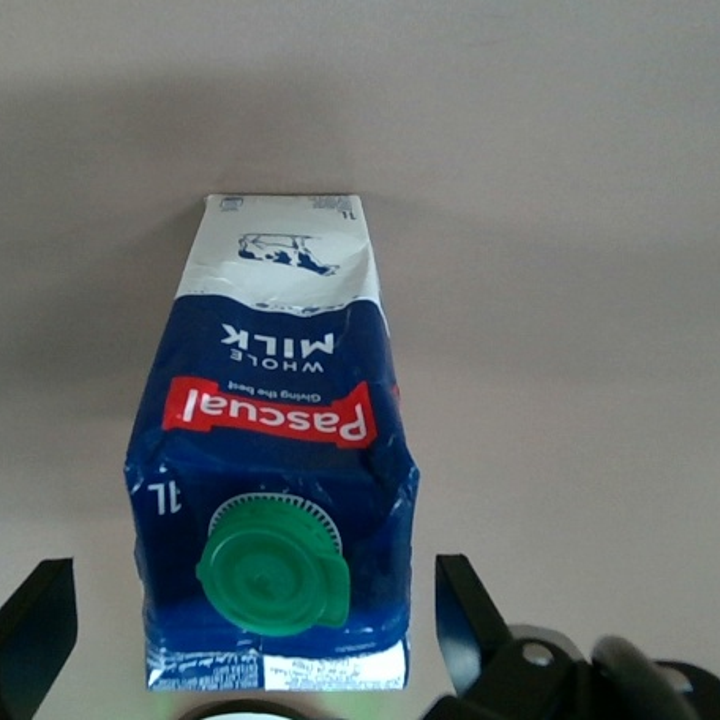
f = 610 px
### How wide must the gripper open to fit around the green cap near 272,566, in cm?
roughly 3.4 cm

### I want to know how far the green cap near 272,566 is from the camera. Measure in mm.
roughly 134 mm

